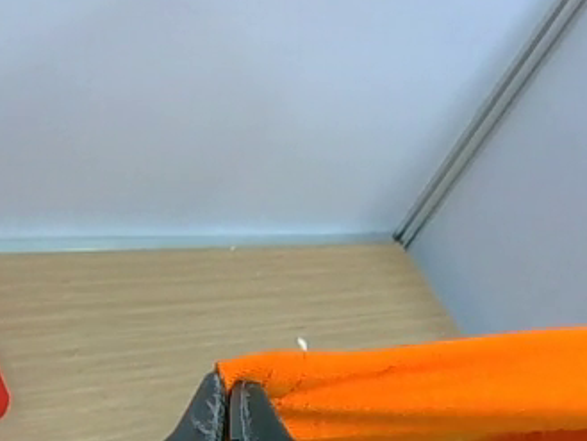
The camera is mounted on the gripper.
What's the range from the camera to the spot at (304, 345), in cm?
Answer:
About 94.8cm
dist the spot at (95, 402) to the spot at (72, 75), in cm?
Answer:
About 35.9cm
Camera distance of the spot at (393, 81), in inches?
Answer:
About 39.4in
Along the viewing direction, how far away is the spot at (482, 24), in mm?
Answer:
About 1002mm
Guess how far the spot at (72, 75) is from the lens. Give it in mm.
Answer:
About 771mm
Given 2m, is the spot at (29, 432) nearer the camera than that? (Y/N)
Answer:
Y
